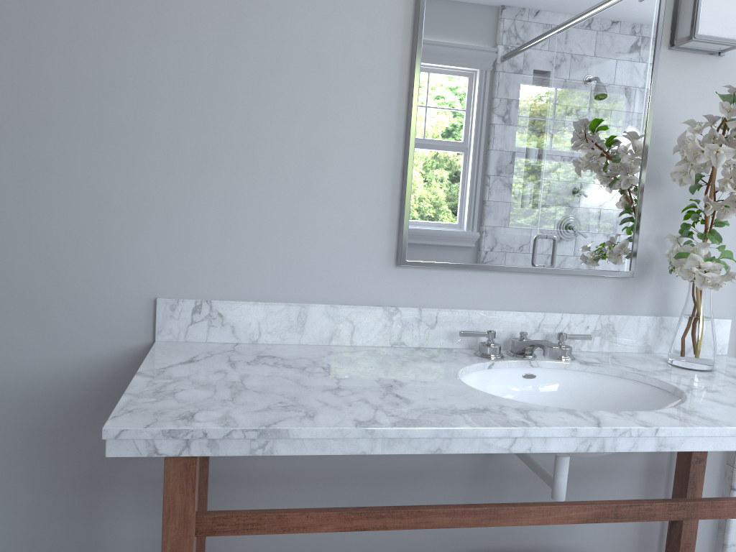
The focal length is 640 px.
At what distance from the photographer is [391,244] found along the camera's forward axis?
5.61ft

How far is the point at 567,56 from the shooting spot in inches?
67.4

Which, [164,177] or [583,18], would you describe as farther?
[583,18]

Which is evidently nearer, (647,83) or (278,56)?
(278,56)

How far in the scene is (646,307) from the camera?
188 cm

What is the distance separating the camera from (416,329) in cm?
173

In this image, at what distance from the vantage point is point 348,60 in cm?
163

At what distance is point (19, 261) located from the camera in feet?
5.05

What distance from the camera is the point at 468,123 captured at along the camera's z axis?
66.3 inches

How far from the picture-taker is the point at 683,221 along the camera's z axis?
1868 mm

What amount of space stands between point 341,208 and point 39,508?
108 centimetres

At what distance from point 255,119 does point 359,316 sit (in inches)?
22.5

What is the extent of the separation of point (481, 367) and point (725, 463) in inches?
38.7

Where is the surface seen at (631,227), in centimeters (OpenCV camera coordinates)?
(75, -14, 181)

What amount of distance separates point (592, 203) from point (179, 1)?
3.93 ft

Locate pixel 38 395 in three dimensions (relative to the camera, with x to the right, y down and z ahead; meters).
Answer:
(-0.82, 0.30, 1.58)

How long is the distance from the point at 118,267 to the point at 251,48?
0.63 m

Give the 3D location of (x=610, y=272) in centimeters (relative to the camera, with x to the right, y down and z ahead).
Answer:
(69, -1, 181)

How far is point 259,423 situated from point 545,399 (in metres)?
0.89

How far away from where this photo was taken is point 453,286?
1757mm
